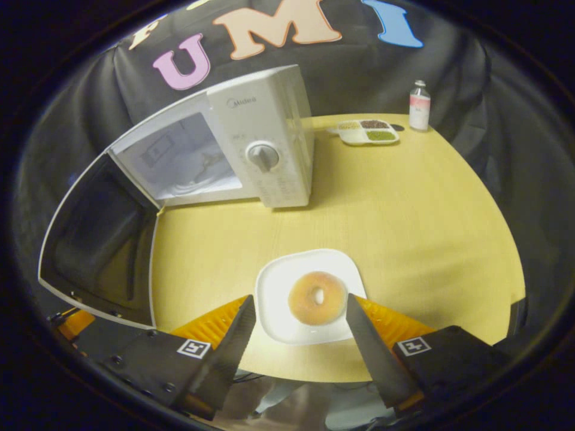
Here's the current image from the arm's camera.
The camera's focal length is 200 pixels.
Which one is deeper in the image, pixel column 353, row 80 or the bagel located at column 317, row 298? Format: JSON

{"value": "pixel column 353, row 80"}

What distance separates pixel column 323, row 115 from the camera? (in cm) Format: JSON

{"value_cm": 58.4}

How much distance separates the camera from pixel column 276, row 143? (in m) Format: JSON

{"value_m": 0.221}

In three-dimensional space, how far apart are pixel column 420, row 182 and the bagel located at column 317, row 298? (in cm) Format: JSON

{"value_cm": 29.1}

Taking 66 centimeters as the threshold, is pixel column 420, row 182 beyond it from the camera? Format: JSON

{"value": false}

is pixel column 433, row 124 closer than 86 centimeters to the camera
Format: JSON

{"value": true}

